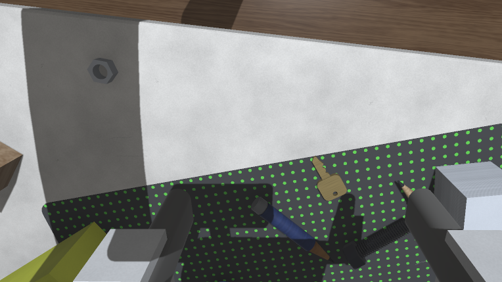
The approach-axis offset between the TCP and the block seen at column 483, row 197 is five centimetres.
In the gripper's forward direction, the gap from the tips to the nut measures nine centimetres.
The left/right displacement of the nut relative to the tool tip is fourteen centimetres to the left.
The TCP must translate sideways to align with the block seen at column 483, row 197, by twelve centimetres to the right.
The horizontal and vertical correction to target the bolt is seven centimetres to the right and nine centimetres down.
